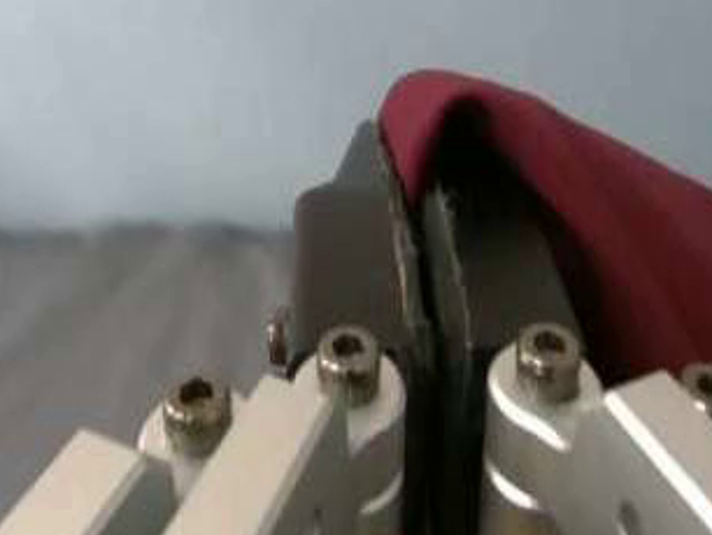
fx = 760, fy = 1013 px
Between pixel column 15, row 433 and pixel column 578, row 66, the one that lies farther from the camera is pixel column 15, row 433.
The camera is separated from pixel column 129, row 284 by seventy-one centimetres.
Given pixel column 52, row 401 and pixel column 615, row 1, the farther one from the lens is pixel column 52, row 401.
